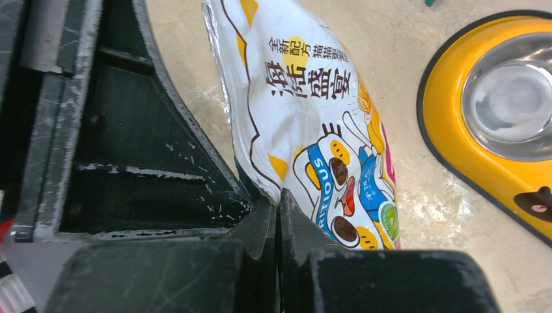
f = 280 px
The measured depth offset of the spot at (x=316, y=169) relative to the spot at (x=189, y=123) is 0.056 metres.
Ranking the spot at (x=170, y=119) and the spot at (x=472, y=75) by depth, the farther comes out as the spot at (x=472, y=75).
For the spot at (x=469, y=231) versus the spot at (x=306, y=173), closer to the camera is the spot at (x=306, y=173).
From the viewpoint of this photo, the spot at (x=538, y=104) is 0.335 metres away.
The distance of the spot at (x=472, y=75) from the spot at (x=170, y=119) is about 0.352 metres.
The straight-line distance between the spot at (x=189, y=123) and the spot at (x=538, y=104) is 0.416 metres.
